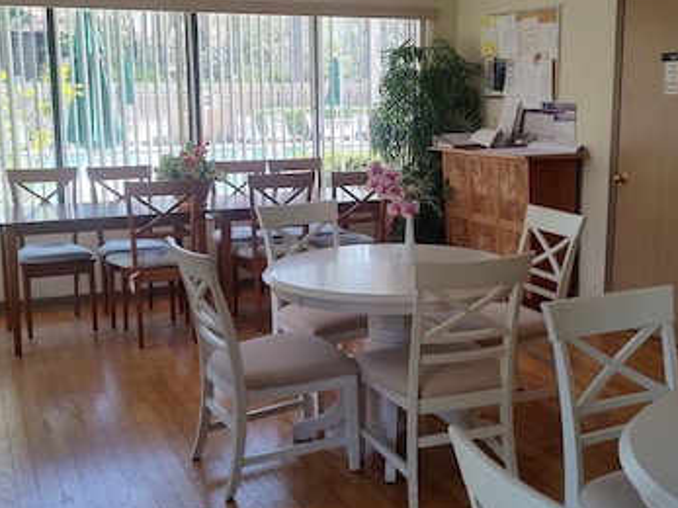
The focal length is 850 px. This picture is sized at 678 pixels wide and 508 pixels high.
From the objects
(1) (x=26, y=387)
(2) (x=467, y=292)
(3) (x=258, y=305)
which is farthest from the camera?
(3) (x=258, y=305)

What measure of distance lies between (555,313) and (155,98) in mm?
4349

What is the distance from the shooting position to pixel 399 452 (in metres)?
3.30

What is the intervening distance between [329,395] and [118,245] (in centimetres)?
188

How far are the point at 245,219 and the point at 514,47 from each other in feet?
7.23

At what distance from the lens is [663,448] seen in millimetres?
1654

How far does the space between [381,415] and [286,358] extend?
1.91 feet

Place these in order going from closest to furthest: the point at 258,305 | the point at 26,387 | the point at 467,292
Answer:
the point at 467,292, the point at 26,387, the point at 258,305

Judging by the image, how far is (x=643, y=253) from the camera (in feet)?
15.8

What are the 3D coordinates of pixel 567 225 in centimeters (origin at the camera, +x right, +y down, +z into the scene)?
(99, -12, 362)

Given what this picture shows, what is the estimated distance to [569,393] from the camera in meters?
2.06

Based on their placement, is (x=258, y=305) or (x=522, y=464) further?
(x=258, y=305)

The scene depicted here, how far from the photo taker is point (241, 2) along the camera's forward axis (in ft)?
19.2

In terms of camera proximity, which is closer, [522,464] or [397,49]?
[522,464]

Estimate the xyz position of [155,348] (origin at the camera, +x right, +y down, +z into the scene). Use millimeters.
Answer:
(-1023, 529, 4816)

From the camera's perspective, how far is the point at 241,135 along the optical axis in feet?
20.2

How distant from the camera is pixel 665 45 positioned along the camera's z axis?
4505 mm

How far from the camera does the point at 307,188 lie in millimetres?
5464

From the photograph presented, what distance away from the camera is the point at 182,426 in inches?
145

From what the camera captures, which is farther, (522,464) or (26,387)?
(26,387)

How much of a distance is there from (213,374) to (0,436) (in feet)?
3.71

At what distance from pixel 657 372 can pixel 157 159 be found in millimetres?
3565

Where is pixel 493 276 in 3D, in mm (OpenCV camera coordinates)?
(502, 73, 2735)
